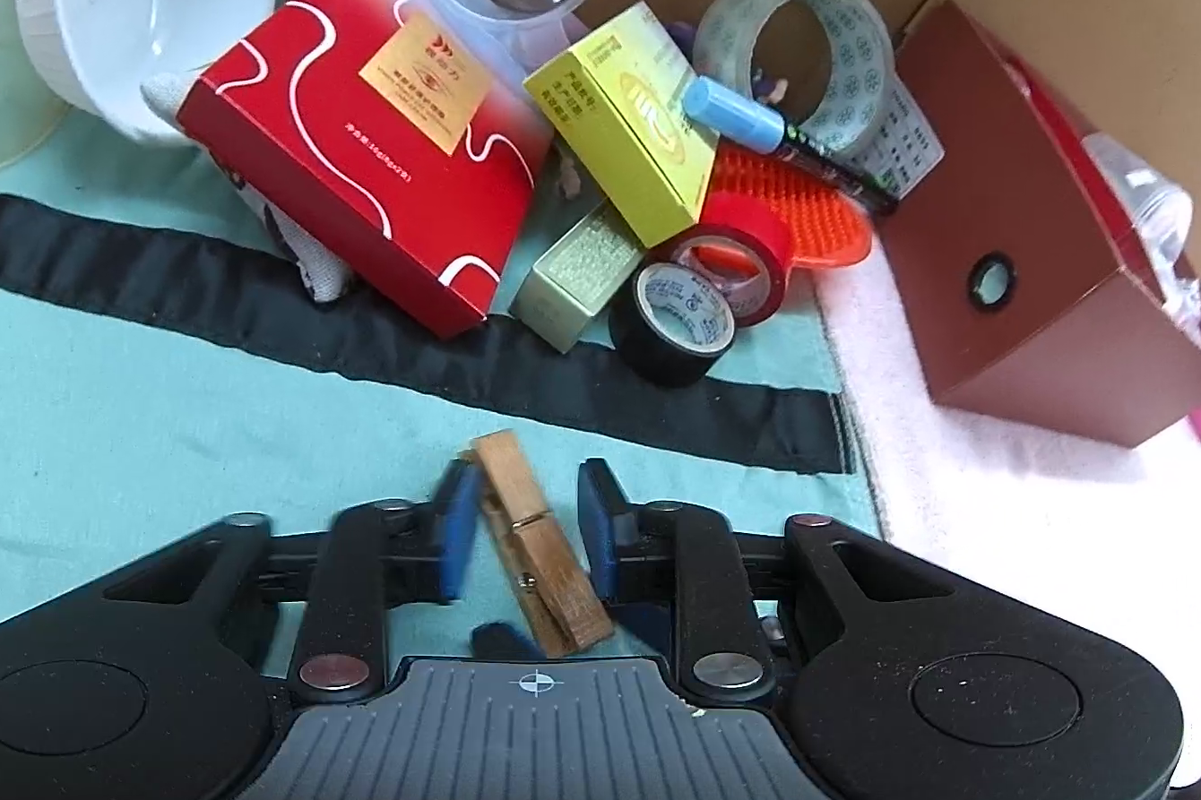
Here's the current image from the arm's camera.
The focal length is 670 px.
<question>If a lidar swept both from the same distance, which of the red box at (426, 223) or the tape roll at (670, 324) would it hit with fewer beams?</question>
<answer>the tape roll</answer>
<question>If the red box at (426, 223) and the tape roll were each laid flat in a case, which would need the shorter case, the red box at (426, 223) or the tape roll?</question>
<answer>the tape roll</answer>
